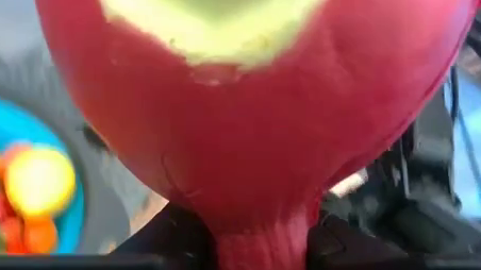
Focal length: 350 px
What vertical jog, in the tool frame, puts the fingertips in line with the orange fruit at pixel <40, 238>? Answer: Down: 77 millimeters.
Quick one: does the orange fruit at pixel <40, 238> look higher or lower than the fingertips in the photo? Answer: Lower.
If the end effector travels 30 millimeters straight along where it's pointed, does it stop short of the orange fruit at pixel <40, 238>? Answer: Yes.
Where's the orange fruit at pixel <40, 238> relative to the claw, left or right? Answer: Left.
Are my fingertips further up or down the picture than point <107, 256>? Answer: Up.
